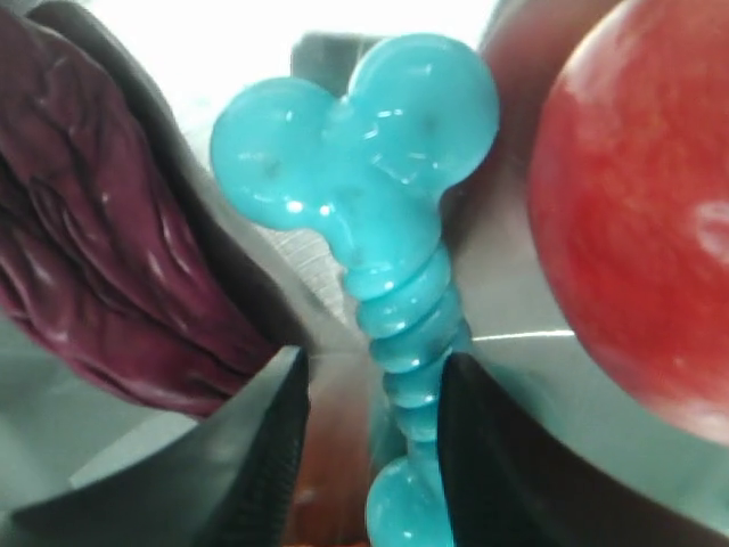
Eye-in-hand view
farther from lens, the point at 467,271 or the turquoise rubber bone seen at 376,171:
The point at 467,271.
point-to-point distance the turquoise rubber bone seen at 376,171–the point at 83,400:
4.5 inches.
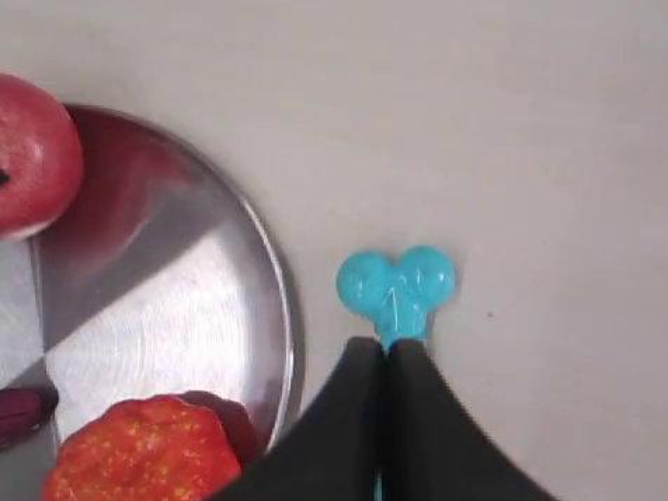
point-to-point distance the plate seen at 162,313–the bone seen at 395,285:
5.0 inches.
